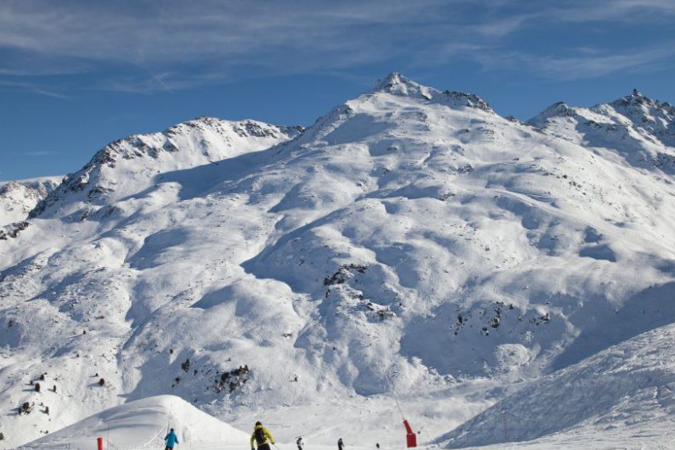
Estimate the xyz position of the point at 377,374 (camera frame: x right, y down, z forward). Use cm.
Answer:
(401, 1497, 5324)

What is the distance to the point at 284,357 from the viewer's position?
183 ft

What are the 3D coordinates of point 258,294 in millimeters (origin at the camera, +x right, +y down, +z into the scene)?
(-9815, 8710, 65747)

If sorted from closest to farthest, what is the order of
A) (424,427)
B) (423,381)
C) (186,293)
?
(424,427), (423,381), (186,293)

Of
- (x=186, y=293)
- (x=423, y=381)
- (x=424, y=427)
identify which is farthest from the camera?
(x=186, y=293)

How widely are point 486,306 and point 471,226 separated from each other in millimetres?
19944

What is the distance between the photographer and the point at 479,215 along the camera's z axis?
263 ft

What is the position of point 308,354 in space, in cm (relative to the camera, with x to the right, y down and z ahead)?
(-309, 1372, 5602)

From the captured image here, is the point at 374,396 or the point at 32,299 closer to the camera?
the point at 374,396

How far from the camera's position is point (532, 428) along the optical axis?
24.0 meters

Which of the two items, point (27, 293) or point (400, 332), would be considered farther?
point (27, 293)

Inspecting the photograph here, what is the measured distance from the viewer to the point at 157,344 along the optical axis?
59540mm

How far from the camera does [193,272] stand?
74.7 metres

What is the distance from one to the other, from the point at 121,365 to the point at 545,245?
54.7 m

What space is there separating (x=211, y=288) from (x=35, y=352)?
69.9ft

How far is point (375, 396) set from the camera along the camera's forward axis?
50.6 m

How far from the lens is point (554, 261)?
66.8 meters

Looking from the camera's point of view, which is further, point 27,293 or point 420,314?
point 27,293

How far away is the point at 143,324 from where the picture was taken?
210 ft

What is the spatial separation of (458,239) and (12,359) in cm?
5710

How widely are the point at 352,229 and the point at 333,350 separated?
2606 cm

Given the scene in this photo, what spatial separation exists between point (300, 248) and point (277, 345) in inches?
816

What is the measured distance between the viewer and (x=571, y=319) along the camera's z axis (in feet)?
183
